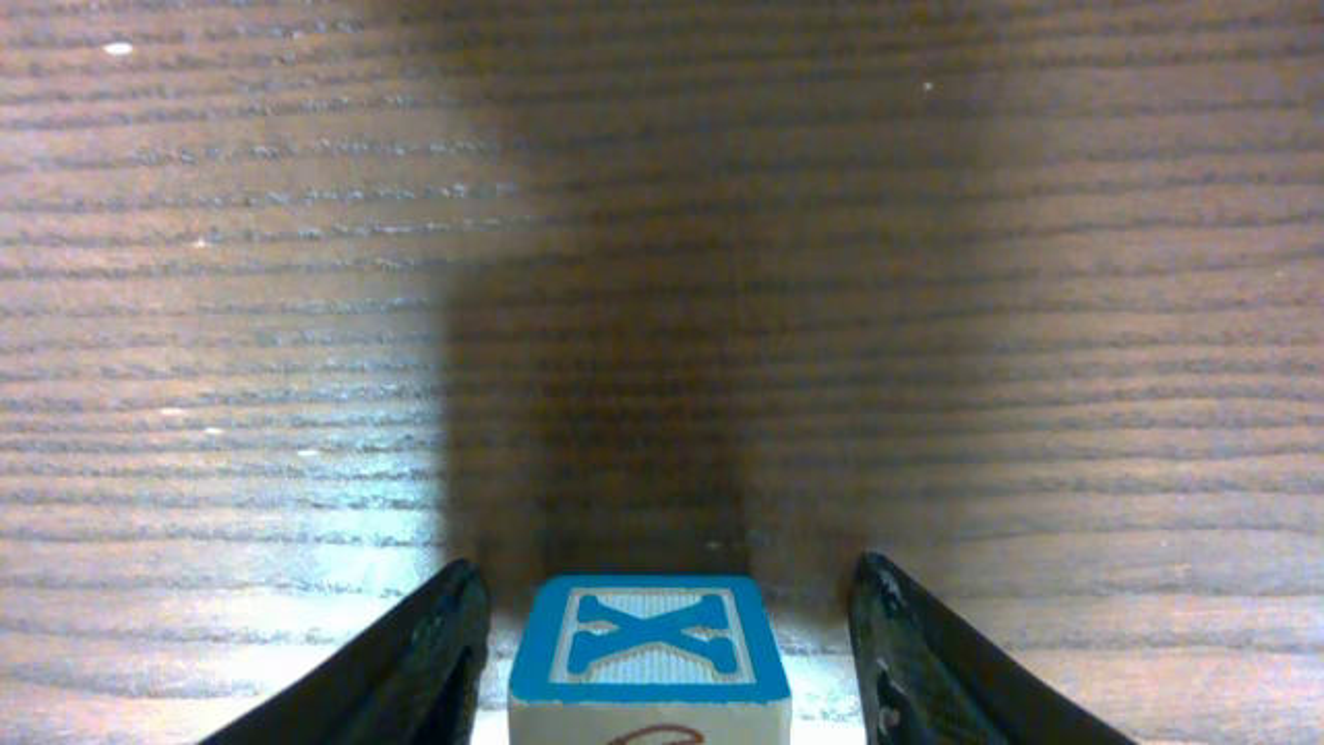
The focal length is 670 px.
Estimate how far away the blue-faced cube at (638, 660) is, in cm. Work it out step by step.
Actual span: about 3.0 cm
Endpoints: (516, 660), (778, 660)
Apparent span = 778 - 516 = 262 px
Distance from the camera = focal length * actual span / apparent span = 670 * 3.0 / 262 = 7.7 cm
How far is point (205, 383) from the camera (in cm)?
9.4
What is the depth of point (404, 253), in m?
0.091
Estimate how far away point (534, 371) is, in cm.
9.4
